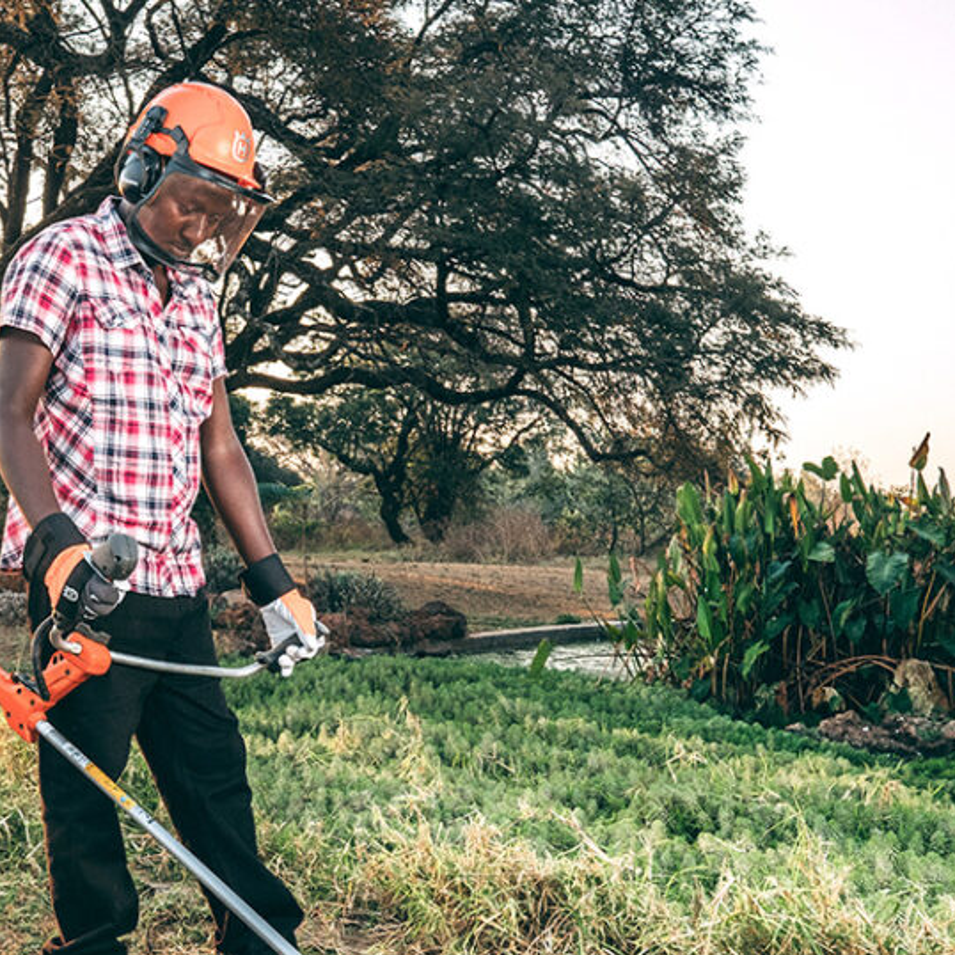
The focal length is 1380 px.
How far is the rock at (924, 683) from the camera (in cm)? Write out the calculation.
Edge pixels: (906, 658), (931, 716)
Real size ≈ 31.4 cm
Size in pixels = √((931 - 906)² + (716 - 658)²) = 63 px
Depth = focal length × real size / size in pixels = 1380 × 31.4 / 63 = 687.8 cm
